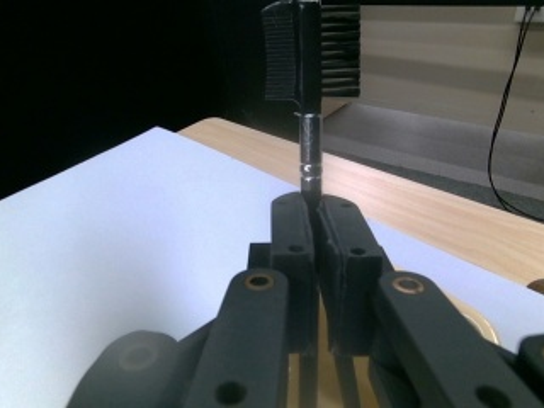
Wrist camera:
The distance between the lens and the black double-sided brush at (311, 51) is 0.08 m.
The camera's distance to pixel (522, 296) comes out to 0.25 m.
In this image, the depth of pixel (471, 50) is roughly 1.15 m.
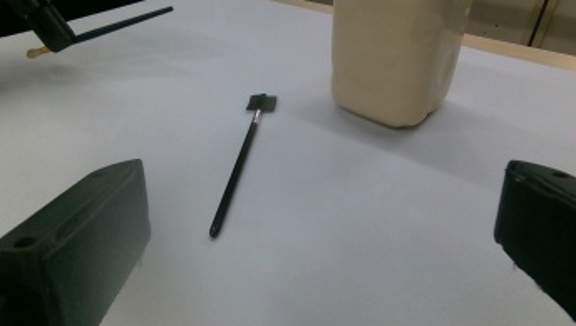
The distance between the lens and the cream square ceramic cup at (399, 35) is 0.24 m.
The camera's distance to pixel (479, 12) comes out to 1.32 m.
In this image, the depth of pixel (516, 4) is roughly 1.24 m.
